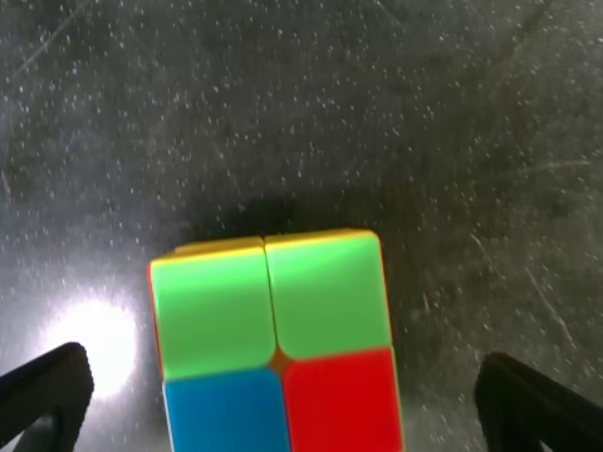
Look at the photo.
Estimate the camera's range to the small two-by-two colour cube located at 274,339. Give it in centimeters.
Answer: 10.3
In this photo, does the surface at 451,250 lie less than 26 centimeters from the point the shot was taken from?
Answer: Yes
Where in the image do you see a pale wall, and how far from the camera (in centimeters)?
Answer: No pale wall in view
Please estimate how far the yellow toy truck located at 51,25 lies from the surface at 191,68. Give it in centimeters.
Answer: Yellow toy truck not visible
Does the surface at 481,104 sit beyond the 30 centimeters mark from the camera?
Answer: No
